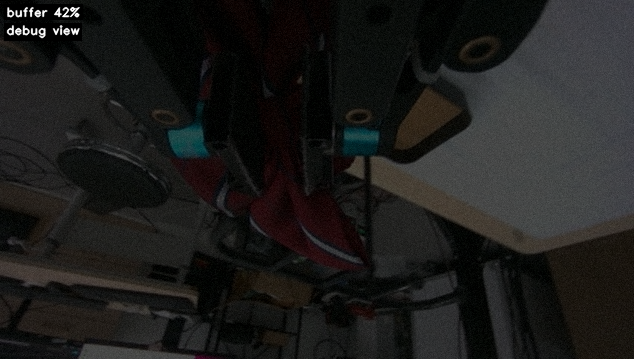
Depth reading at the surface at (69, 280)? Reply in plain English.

The surface at (69, 280) has a depth from the camera of 1.15 m.

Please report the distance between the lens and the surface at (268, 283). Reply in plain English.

Along the camera's viewing axis, the surface at (268, 283) is 2.39 m out.

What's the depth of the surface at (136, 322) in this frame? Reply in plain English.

The distance between the lens and the surface at (136, 322) is 2.25 m.

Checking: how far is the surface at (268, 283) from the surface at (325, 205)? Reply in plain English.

The Euclidean distance from the surface at (268, 283) to the surface at (325, 205) measures 2.41 m.

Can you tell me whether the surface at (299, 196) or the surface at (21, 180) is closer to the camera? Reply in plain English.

Between the surface at (299, 196) and the surface at (21, 180), the one closer to the camera is the surface at (299, 196).

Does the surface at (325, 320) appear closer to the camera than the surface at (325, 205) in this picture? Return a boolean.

False

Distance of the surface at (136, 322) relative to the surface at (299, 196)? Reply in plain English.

The estimated distance from the surface at (136, 322) to the surface at (299, 196) is 2.65 m.

